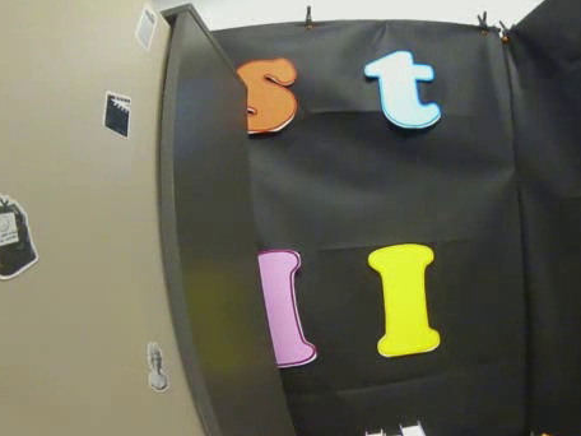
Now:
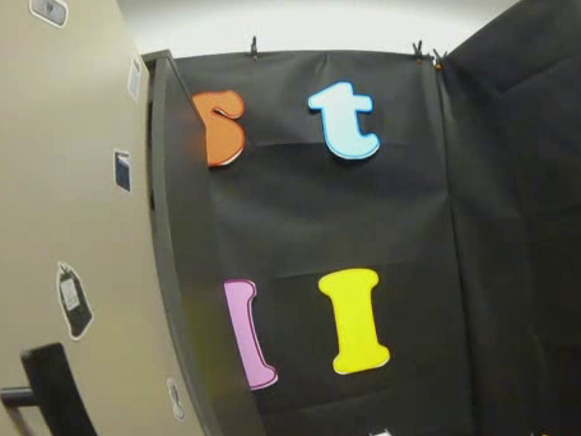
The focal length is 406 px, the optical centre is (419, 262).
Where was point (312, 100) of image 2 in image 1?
[369, 68]
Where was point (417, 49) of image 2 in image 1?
[481, 20]
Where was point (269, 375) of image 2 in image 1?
[307, 352]
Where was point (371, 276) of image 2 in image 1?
[426, 253]
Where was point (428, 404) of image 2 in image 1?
[480, 396]
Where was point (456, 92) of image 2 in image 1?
[524, 63]
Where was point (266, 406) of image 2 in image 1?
[297, 385]
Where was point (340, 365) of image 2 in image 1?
[386, 347]
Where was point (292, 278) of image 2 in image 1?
[340, 251]
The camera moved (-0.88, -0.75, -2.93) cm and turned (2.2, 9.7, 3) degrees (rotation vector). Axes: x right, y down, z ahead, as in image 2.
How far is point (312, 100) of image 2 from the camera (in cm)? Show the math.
Same point in image 1: (369, 68)
Lens distortion: too large to triangulate
Estimated depth ~ 37.4 cm
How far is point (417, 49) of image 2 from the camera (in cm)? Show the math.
Same point in image 1: (481, 20)
Lens distortion: too large to triangulate
Estimated depth ~ 44.5 cm
